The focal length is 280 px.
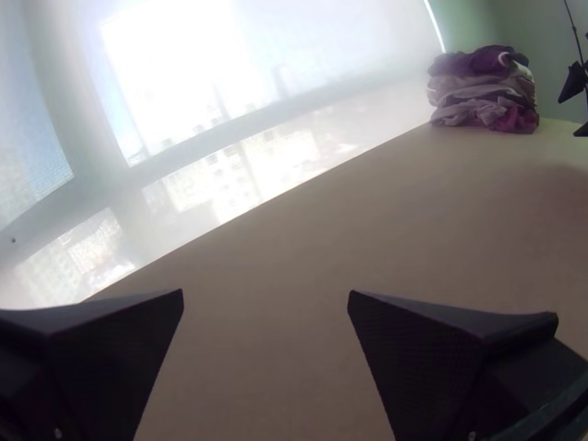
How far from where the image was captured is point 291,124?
2.423 feet

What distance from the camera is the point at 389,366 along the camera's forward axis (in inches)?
3.04

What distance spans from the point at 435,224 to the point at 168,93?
615 mm

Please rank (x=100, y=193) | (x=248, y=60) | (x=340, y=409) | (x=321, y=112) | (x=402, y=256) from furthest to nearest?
(x=321, y=112), (x=248, y=60), (x=100, y=193), (x=402, y=256), (x=340, y=409)

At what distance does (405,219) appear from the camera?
34.4cm

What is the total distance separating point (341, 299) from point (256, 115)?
0.57m

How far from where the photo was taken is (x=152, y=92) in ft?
1.82

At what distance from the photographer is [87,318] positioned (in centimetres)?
4.9

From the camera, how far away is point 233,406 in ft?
0.59

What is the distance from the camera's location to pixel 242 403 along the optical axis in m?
0.18

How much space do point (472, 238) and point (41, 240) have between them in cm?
85.1

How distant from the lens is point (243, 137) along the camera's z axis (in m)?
0.69

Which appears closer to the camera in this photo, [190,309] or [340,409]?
[340,409]

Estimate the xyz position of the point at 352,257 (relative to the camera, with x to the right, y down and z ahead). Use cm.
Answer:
(6.6, 4.1, 31.0)

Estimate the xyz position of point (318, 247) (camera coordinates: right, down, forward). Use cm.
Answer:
(3.1, 3.4, 34.9)

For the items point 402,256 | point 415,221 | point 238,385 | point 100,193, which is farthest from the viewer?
point 100,193

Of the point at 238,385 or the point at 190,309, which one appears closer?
the point at 238,385

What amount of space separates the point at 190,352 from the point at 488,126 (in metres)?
0.76

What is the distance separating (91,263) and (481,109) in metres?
1.06

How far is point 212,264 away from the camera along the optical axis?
0.39m

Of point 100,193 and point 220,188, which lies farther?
point 220,188

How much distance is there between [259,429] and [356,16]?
1025 millimetres

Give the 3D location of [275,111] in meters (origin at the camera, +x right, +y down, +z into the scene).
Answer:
(-0.044, -0.289, 0.708)
